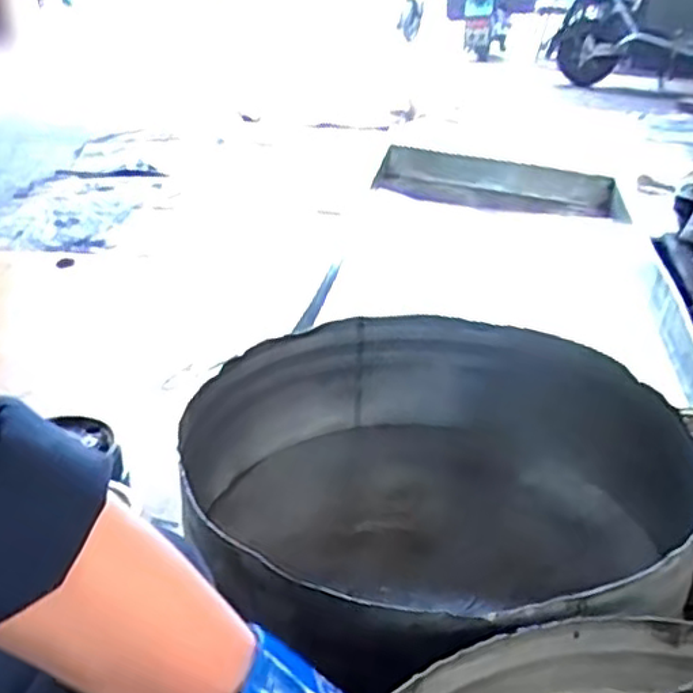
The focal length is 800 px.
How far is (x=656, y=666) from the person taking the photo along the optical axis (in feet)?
2.117

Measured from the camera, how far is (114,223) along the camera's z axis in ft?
7.684

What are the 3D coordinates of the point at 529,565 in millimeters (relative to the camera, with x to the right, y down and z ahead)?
(220, 264, 951)

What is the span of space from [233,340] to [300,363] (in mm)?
1046

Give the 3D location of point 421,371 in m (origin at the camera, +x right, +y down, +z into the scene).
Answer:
(0.107, 0.036, 1.130)

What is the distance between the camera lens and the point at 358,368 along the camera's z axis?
3.678 ft

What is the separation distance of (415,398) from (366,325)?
13.4 cm

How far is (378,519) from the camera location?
1078 millimetres

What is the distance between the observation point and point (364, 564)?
3.335 feet

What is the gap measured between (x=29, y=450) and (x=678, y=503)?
77.4 centimetres

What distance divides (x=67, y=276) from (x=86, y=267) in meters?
0.061

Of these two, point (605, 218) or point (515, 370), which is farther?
point (605, 218)

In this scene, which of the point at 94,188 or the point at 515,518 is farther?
the point at 94,188

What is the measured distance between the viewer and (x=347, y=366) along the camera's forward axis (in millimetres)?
1117

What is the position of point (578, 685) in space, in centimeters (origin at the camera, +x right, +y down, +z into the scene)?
(19.1, 27.9, 64.7)

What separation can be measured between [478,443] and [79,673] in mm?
836

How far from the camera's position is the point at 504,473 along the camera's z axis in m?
1.089

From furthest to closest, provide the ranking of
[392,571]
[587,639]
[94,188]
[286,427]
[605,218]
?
[94,188], [605,218], [286,427], [392,571], [587,639]

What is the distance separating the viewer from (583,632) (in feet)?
2.061

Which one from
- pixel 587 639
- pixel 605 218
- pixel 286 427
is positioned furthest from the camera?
pixel 605 218

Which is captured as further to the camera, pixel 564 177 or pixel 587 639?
pixel 564 177

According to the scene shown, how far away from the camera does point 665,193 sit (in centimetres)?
255.1

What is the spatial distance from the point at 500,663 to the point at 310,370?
562 mm
